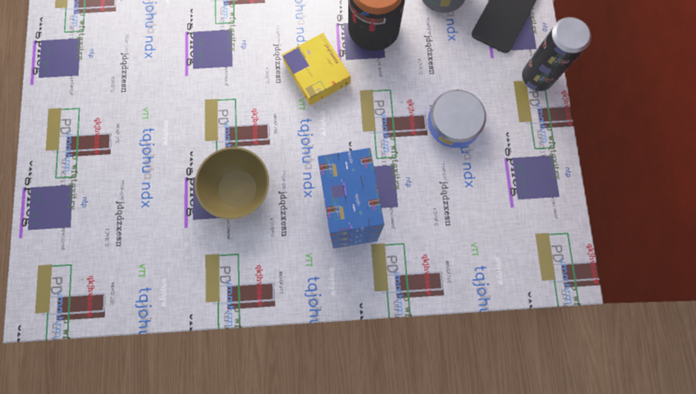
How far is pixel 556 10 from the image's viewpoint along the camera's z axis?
1.518 meters

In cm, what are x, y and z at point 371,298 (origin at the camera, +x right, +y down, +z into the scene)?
(3.4, 14.8, 75.5)

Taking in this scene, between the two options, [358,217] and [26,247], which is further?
[26,247]

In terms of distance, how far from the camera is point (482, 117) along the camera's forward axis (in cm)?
77.8

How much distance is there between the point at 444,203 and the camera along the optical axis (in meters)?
0.785

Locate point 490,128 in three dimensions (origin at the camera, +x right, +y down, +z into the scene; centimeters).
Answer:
(22.3, -10.7, 81.1)

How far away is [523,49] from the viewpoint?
840 millimetres

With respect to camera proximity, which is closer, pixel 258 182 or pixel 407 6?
pixel 258 182

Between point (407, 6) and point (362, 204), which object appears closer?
point (362, 204)

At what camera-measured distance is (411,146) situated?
805 mm

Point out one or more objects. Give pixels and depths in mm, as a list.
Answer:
- bowl (231,183): 787 mm
- box (316,68): 801 mm

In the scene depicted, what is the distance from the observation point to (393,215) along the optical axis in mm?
781

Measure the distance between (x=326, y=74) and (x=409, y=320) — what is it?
3.169ft

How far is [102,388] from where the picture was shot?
1.512 metres

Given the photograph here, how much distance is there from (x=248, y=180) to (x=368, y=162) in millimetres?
234

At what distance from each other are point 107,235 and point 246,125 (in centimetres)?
26.6

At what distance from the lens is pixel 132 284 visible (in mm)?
759

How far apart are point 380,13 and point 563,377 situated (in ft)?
4.132
